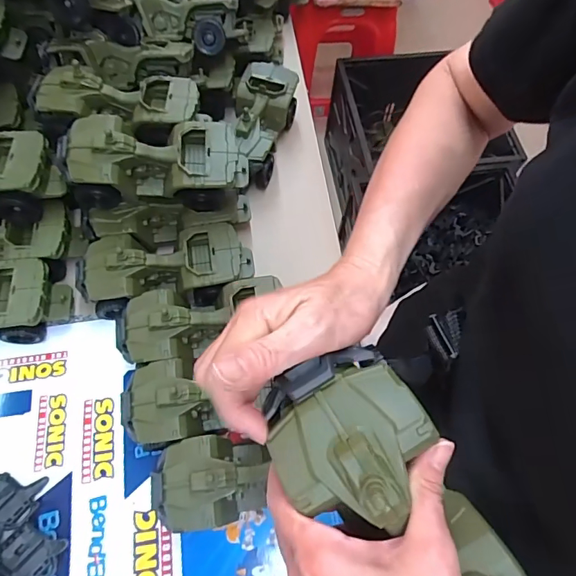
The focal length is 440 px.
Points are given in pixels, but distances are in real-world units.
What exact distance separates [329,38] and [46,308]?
1.467 meters

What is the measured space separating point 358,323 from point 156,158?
33.3 cm

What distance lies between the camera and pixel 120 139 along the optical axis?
0.450 m

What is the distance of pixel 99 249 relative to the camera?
0.495 m

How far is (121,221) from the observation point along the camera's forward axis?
0.509m

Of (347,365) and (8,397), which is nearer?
(347,365)

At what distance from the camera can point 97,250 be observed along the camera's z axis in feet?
1.629

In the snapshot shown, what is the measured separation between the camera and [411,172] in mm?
299

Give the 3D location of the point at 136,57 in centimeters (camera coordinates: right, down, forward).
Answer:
(-18.3, -27.9, 53.4)

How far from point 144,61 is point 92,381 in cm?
38.6

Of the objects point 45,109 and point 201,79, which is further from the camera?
point 201,79

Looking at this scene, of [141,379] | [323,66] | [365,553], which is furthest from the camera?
[323,66]

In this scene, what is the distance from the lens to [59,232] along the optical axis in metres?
0.499

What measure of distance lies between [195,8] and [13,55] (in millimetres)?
235

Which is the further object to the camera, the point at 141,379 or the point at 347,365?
the point at 141,379

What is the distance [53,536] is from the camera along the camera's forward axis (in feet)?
1.422

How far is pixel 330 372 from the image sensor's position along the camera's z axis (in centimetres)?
22.0

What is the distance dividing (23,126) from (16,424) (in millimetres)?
382

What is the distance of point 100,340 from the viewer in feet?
1.702

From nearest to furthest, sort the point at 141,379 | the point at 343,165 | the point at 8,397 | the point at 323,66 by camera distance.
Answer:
the point at 141,379 → the point at 8,397 → the point at 343,165 → the point at 323,66

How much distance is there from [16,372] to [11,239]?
0.149 m

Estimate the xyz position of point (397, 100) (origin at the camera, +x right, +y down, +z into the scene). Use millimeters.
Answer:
(353, -604, 1421)

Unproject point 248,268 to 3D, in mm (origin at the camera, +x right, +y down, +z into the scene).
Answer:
(-47, -24, 537)
